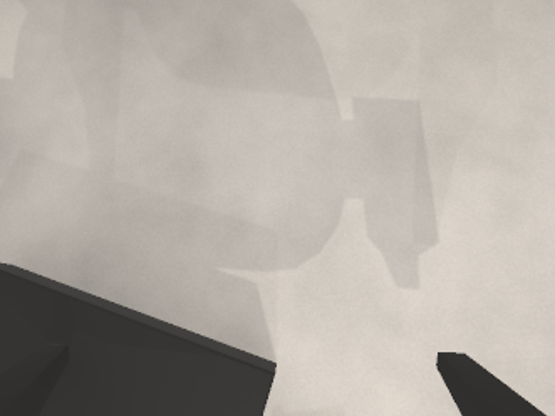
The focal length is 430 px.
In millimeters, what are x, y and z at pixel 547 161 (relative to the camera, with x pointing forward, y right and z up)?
(161, 96, 17)

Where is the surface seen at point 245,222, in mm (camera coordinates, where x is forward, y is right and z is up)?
(157, -13, -5)

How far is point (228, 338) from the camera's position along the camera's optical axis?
0.486ft

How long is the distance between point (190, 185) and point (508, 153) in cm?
11.7

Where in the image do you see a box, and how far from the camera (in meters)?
[108, 391], 0.122 meters

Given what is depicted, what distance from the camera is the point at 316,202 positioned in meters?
0.16

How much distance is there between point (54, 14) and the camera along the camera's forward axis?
0.18m

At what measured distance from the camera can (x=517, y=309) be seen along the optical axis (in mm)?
150

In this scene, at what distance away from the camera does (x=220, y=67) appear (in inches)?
6.71

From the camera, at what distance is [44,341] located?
125mm

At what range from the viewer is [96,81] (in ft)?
0.56

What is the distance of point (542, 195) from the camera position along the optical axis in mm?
158

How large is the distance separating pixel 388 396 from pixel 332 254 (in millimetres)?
48
